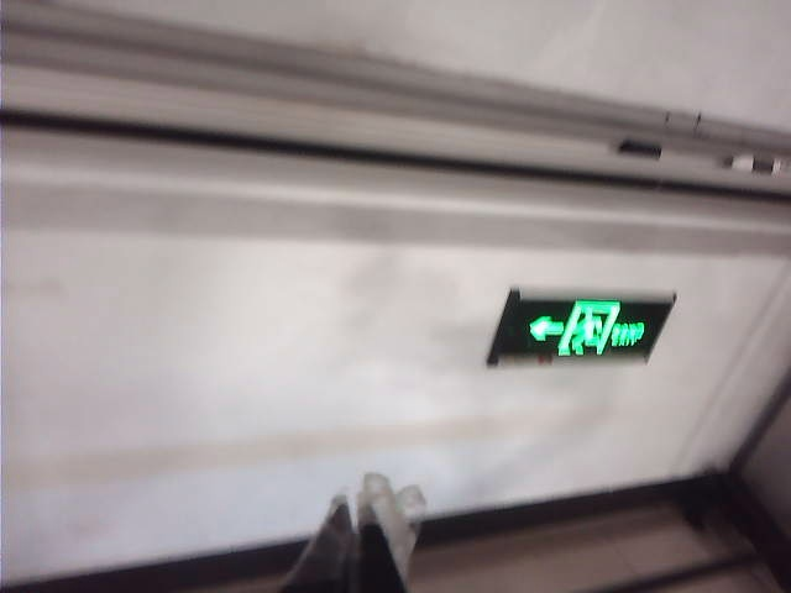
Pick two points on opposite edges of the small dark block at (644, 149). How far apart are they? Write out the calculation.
Physical size ≈ 3.5 cm
Edges: (618, 145), (660, 152)
Size in pixels = √((660 − 618)² + (152 − 145)²) = 43 px
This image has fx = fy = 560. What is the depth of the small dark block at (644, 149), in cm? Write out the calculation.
Distance = focal length × physical size ÷ size in pixels = 560 × 3.5 ÷ 43 = 45.6 cm
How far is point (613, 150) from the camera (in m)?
0.477
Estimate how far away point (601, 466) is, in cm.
136.0
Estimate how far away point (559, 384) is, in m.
1.139
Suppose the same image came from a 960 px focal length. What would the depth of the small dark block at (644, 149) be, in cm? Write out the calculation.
Distance = focal length × physical size ÷ size in pixels = 960 × 3.5 ÷ 43 = 78.1 cm
